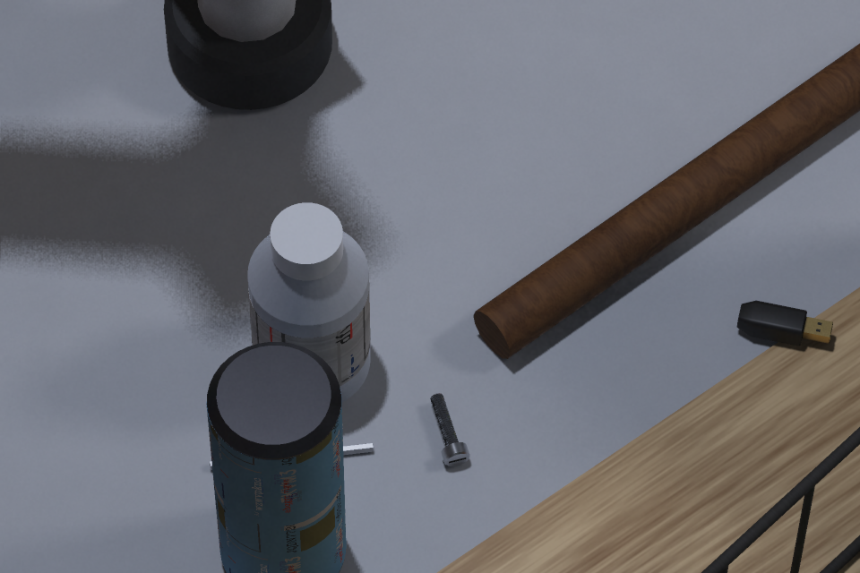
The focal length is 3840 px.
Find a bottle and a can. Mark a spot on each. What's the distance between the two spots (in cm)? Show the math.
Bottle: at (313, 292), depth ~ 158.8 cm
Can: at (278, 461), depth ~ 149.7 cm
Difference across the image ~ 6.7 cm
Depth difference = 158.8 - 149.7 = 9.1 cm
Total distance = sqrt(difference across the image**2 + depth difference**2) = sqrt(6.7**2 + 9.1**2) = 11.3 cm
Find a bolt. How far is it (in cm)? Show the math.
Position in the image: (452, 448)
Edge pixels: (435, 394), (459, 465)
Apparent size = sqrt((459 - 435)**2 + (465 - 394)**2) = 75 px
Physical size ~ 3.4 cm
Depth = focal length * physical size / apparent size = 3840 * 3.4 / 75 = 174.1 cm
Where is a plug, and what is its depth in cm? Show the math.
Position in the image: (781, 323)
Edge pixels: (739, 315), (831, 333)
Apparent size = sqrt((831 - 739)**2 + (333 - 315)**2) = 94 px
Physical size ~ 4.0 cm
Depth = focal length * physical size / apparent size = 3840 * 4.0 / 94 = 163.4 cm
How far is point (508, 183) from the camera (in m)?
1.717
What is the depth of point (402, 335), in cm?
167.6
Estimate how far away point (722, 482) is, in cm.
163.7
